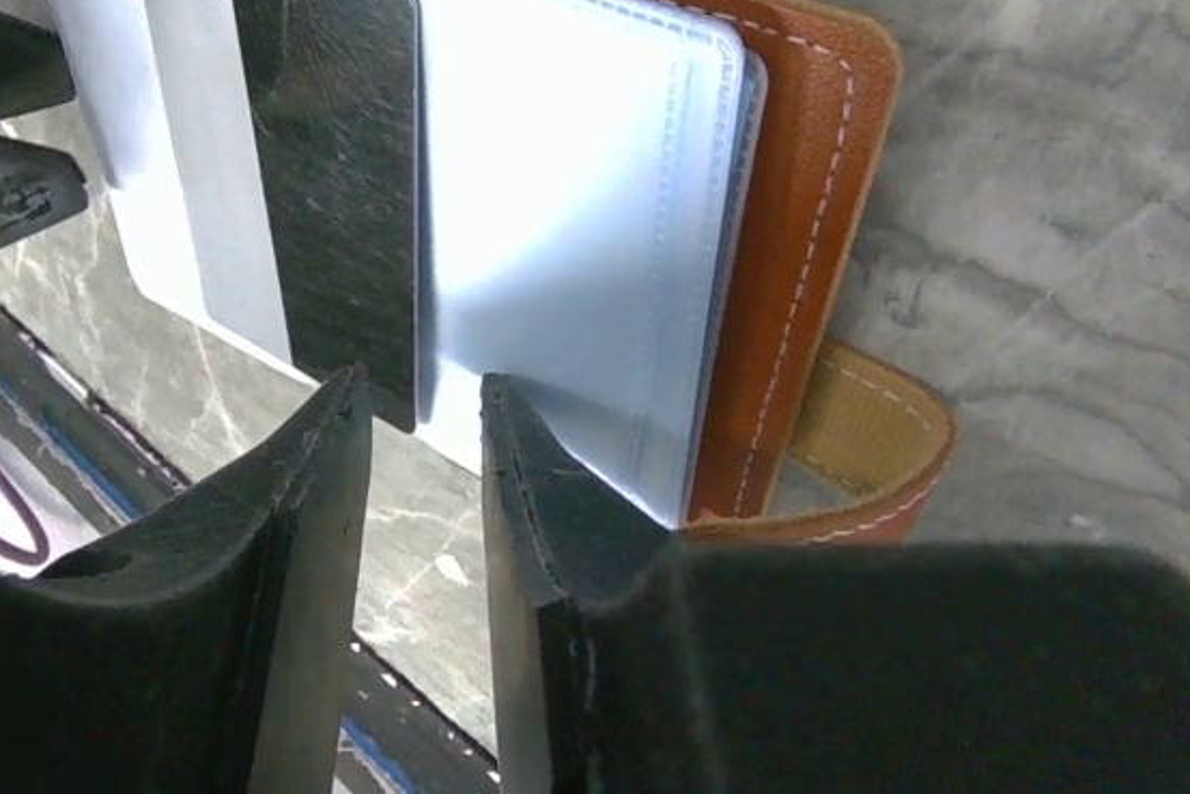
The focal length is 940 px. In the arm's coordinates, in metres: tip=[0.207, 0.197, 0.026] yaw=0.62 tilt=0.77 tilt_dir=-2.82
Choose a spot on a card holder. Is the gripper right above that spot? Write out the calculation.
Card holder: pixel (818, 405)
Spot straight below the gripper: (443, 374)
Offset right in the image ≈ 0.054 m
Offset up in the image ≈ 0.022 m, after correcting for the viewing angle (in raw pixels, the point is below the landing spot)
Image right, in the arm's axes = (cos(yaw), sin(yaw)) = (cos(0.62), sin(0.62)) = (0.814, 0.581)
Image up, in the arm's axes = (-sin(yaw), cos(yaw)) = (-0.581, 0.814)
Move = offset right × image right + offset up × image up = 0.054 × (0.814, 0.581) + 0.022 × (-0.581, 0.814) = (0.031, 0.049) m
New position = tip + move = (0.207, 0.197) + (0.031, 0.049) = (0.238, 0.246) m
Distance to move = √(0.031² + 0.049²) = 0.058 m
Lined up (within 0.02 m)? 0.058 ≥ 0.02, so no
